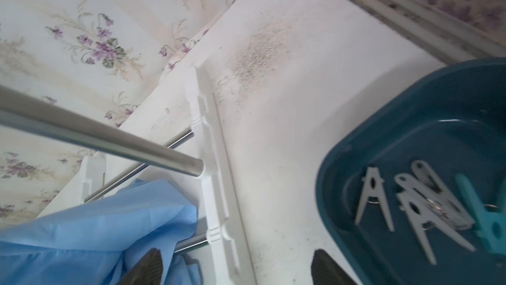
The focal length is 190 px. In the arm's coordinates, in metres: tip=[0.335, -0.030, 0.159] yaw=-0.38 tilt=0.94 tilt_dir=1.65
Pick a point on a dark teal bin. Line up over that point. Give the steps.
Dark teal bin: pixel (375, 145)
Where the gripper would land: (307, 241)
Gap right in the image ≈ 0.080 m
Gap up in the image ≈ 0.087 m
Image right, in the arm's axes = (cos(yaw), sin(yaw)) = (cos(-0.38), sin(-0.38)) = (0.929, -0.371)
Image up, in the arm's axes = (-sin(yaw), cos(yaw)) = (0.371, 0.929)
Move = gap right * image right + gap up * image up = 0.080 * (0.929, -0.371) + 0.087 * (0.371, 0.929) = (0.107, 0.051) m
Target = tip + move = (0.335, -0.030) + (0.107, 0.051) = (0.442, 0.021) m
Distance to move = sqrt(0.107^2 + 0.051^2) = 0.119 m
Lined up already (within 0.02 m)? 0.119 >= 0.02, so no
